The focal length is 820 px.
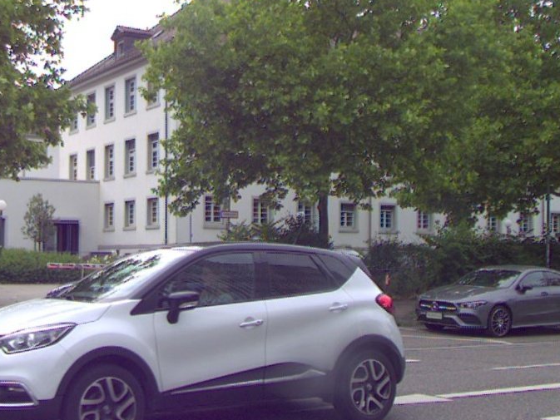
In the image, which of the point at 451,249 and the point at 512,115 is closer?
the point at 451,249

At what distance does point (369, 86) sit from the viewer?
2216cm

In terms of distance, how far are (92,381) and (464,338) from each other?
39.0ft

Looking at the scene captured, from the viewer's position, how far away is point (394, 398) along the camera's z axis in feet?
25.3

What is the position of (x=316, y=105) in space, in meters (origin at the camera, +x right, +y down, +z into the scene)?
(0.80, -2.44, 20.69)

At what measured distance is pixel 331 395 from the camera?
28.4 ft

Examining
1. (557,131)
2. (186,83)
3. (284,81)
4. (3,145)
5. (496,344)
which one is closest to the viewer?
(496,344)

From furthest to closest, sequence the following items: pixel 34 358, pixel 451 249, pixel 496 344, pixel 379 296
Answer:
pixel 451 249 → pixel 496 344 → pixel 379 296 → pixel 34 358

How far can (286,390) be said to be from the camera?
714 cm

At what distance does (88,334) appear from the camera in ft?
19.4

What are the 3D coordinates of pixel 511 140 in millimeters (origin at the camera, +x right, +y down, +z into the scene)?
(7888, -2294, 31439)

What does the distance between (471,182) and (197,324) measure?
1017 inches

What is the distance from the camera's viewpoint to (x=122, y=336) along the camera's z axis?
6.02m

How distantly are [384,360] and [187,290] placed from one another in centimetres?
222

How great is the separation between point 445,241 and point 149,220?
1735cm

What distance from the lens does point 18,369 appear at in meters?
6.08

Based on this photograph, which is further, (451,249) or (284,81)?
(451,249)

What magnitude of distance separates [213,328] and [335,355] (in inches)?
51.4

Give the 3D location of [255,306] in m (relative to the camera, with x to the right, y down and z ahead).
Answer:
(-0.22, 0.77, 6.88)

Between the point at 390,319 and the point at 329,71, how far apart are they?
1557cm

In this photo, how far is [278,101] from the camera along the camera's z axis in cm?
2166

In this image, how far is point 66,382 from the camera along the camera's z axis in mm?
5834

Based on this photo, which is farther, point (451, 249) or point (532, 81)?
point (532, 81)
